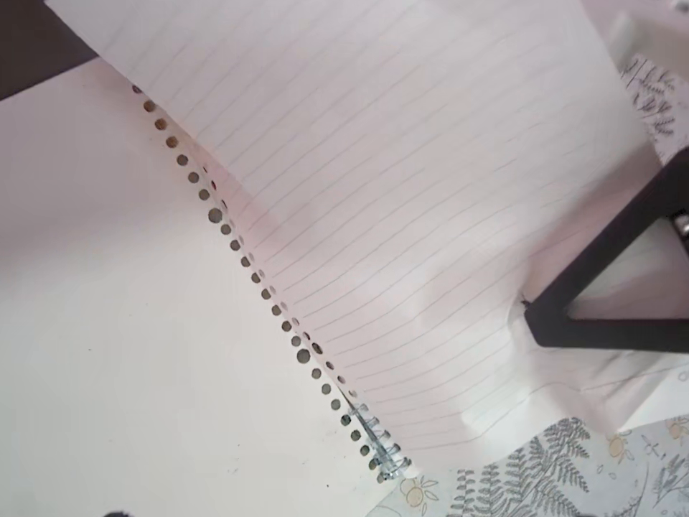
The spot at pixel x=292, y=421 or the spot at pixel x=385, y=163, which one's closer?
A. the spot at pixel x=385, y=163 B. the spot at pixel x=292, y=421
A. the spot at pixel x=385, y=163
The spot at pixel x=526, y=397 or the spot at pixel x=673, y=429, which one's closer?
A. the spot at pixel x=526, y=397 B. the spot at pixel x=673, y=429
A. the spot at pixel x=526, y=397
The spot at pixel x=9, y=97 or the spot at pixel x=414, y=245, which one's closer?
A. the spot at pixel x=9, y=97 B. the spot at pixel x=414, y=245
B. the spot at pixel x=414, y=245
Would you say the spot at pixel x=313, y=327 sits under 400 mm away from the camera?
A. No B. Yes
B. Yes
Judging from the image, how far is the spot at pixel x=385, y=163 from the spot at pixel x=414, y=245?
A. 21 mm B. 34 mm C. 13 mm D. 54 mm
B. 34 mm
